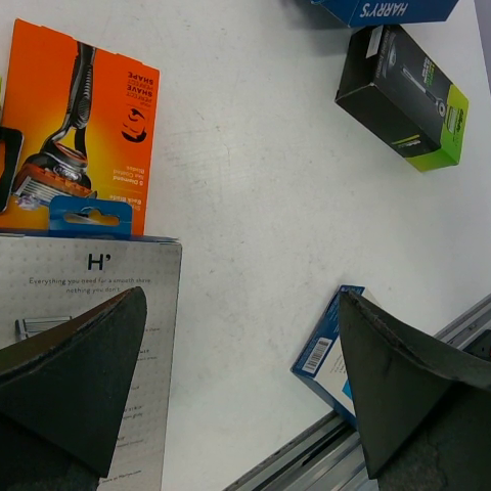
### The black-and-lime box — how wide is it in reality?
11 cm

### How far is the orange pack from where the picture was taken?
28 cm

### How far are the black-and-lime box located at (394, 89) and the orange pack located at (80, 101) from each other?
32 cm

